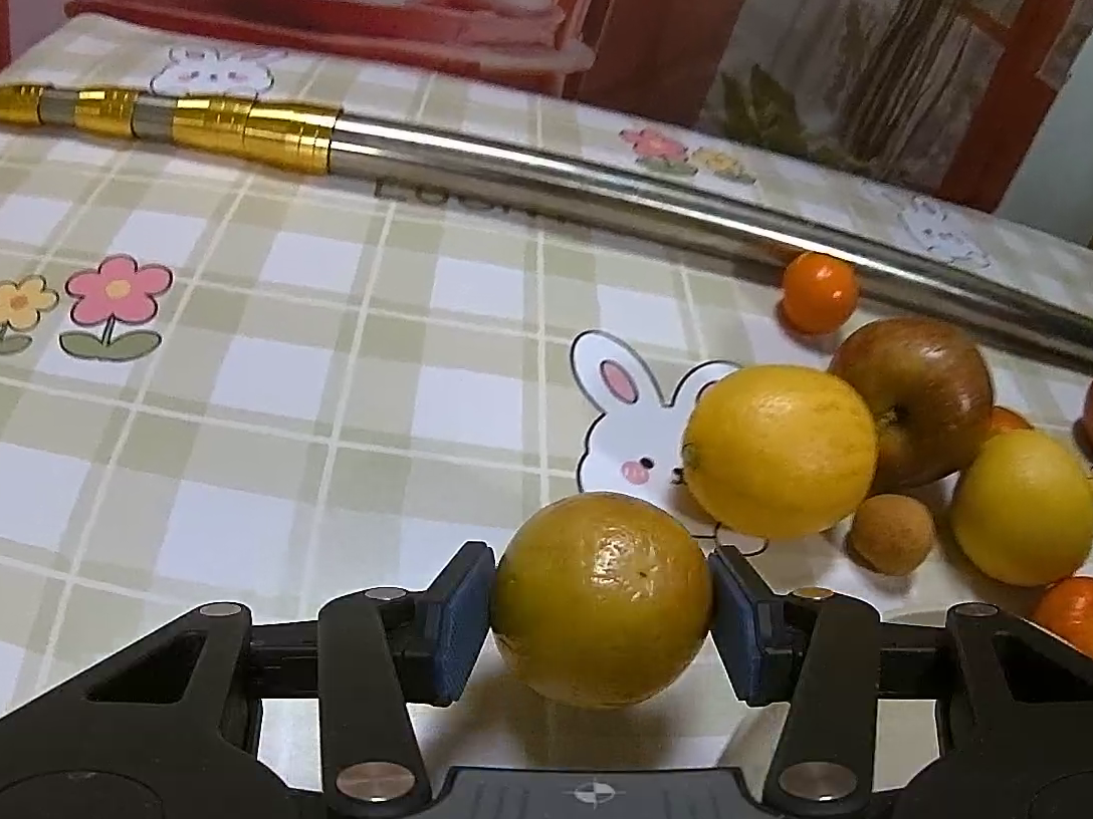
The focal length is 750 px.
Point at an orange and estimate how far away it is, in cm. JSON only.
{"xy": [603, 601], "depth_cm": 12.5}
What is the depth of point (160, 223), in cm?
25.9
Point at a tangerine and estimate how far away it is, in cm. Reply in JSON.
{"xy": [1080, 616], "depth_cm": 21.5}
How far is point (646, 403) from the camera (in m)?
0.268
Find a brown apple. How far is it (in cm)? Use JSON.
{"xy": [914, 398], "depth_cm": 24.0}
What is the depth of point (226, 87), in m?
0.345
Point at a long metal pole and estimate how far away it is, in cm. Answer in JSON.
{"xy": [611, 178], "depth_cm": 32.4}
